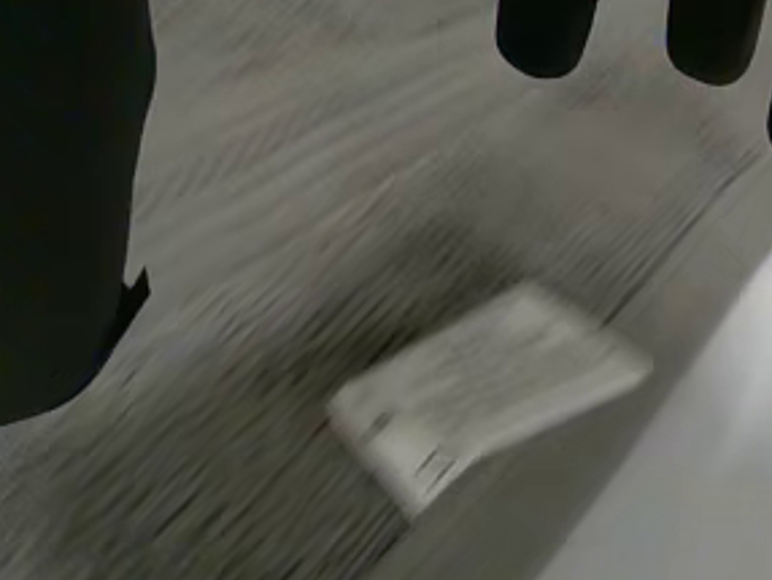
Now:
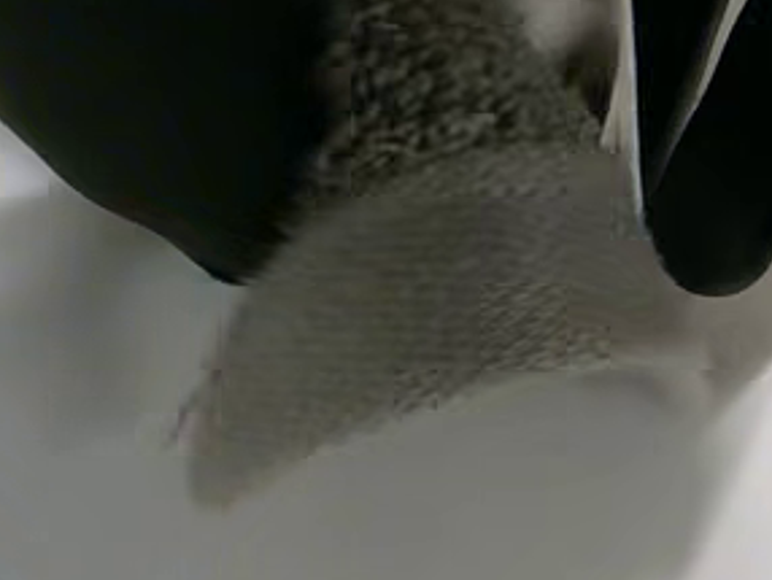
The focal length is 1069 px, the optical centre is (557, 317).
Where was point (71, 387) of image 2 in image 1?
[226, 368]
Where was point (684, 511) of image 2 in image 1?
[688, 380]
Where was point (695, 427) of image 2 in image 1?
[685, 319]
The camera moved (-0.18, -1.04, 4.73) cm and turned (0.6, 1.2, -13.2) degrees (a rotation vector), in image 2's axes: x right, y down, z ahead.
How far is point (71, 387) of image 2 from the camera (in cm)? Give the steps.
Same point in image 1: (226, 368)
Lens distortion: small
Corrected for the turn = (226, 368) rotated by (-0.6, -1.2, 13.2) degrees = (197, 299)
Parallax in x = 197 - 71 = 126 px
Pixels from centre = 197 - 557 = -360 px
Depth = (focal length * move right - pixels from centre * move ahead) / parallax = (1069 * (-0.18) - (-360) * 4.73) / 126 = (-192.42 - (-1702.8)) / 126 = 1510.38 / 126 = 12.0 cm
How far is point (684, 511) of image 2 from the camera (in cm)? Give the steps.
Same point in image 1: (688, 380)
Lens distortion: small
Corrected for the turn = (688, 380) rotated by (-0.6, -1.2, 13.2) degrees = (647, 417)
Parallax in y = 417 - 511 = -94 px
Pixels from centre = 417 - 317 = 100 px
Depth = (focal length * move down - pixels from centre * move ahead) / parallax = (1069 * (-1.04) - 100 * 4.73) / (-94) = (-1111.76 - 473) / (-94) = -1584.76 / (-94) = 16.9 cm
